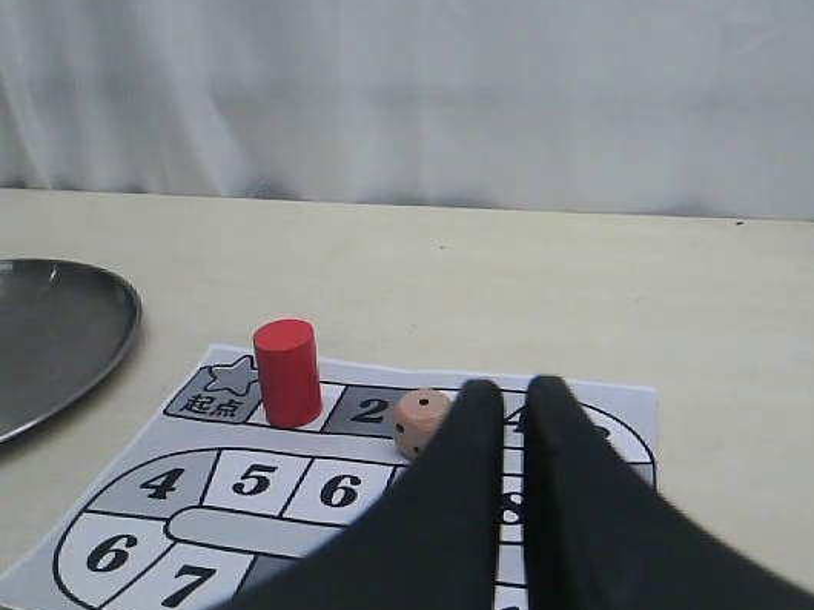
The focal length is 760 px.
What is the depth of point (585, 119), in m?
0.696
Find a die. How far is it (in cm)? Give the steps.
Position in the image: (421, 409)
Edge pixels: (397, 446), (434, 390)
Size in the image = sqrt((434 - 397)^2 + (446 - 390)^2) = 67 px
Real size: about 3.7 cm
Distance = focal length * real size / size in the image = 760 * 3.7 / 67 = 42.0 cm
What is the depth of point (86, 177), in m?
0.795
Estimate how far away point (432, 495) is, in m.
0.081
